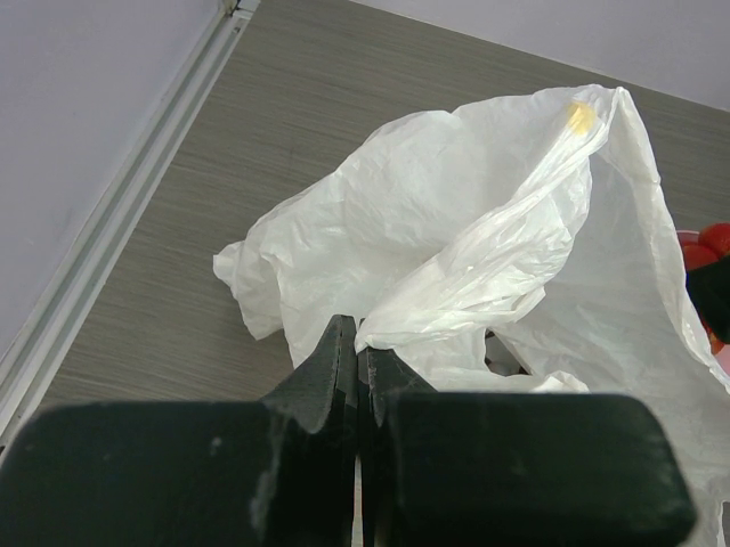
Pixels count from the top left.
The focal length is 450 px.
**What distance is the crinkly translucent white plastic bag at (x=479, y=252) from the camera at?
[A] 8.2 centimeters
[B] 13.2 centimeters**
B

**The spot at pixel (x=496, y=83) is how far from the camera?
[A] 81.7 centimeters
[B] 58.0 centimeters**
B

**More than 4.2 centimeters between the camera and the spot at pixel (x=520, y=465)?
[A] Yes
[B] No**
B

**How much distance separates the camera from the spot at pixel (x=42, y=233)?
[A] 12.1 centimeters
[B] 41.2 centimeters
[C] 22.3 centimeters**
B

**What is the depth value of the spot at pixel (x=178, y=367)?
[A] 20.2 centimeters
[B] 37.7 centimeters**
B

**Which is farther out, the spot at pixel (x=273, y=496) or the spot at pixel (x=356, y=350)?
[A] the spot at pixel (x=356, y=350)
[B] the spot at pixel (x=273, y=496)**
A

**Would you say the spot at pixel (x=252, y=287) lies more than 10 centimeters from where the camera is?
[A] Yes
[B] No**
A

